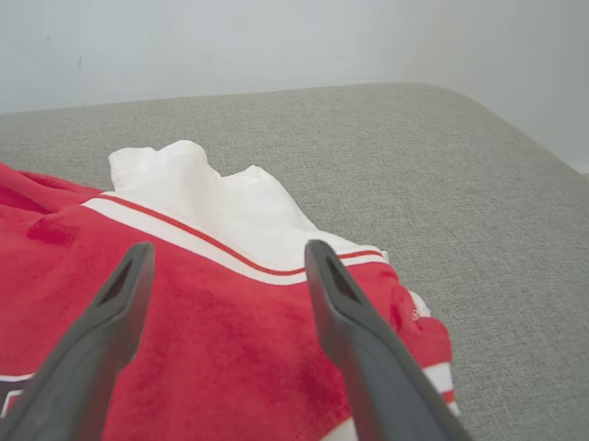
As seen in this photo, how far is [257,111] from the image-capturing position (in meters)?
0.37

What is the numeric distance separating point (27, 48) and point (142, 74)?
15.5cm

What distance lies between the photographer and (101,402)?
2.64 inches

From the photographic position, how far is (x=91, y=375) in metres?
0.06

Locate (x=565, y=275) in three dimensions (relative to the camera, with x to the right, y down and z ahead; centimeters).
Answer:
(15.6, 3.2, 23.5)

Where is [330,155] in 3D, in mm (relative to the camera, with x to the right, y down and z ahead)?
(27, -52, 309)

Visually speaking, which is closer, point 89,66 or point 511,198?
point 511,198

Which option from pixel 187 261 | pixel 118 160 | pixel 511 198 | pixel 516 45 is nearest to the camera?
pixel 187 261

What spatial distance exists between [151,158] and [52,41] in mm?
418

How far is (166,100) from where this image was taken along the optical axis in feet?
1.28

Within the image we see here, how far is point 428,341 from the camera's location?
0.424 feet

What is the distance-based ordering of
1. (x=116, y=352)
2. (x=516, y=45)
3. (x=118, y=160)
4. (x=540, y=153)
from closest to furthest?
(x=116, y=352) < (x=118, y=160) < (x=540, y=153) < (x=516, y=45)

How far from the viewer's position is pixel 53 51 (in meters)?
0.49

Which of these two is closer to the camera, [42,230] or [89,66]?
[42,230]

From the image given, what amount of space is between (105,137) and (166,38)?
0.897 ft

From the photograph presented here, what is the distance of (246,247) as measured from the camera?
0.18 metres

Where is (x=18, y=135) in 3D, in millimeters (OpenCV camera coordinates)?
(-247, -78, 311)

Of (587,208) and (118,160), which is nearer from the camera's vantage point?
(118,160)

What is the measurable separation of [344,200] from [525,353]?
5.18 inches

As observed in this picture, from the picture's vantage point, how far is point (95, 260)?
151 mm

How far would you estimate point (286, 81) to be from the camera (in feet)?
1.93

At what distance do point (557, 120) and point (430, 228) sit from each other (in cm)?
63.5

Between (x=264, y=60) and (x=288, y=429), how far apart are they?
21.28 inches
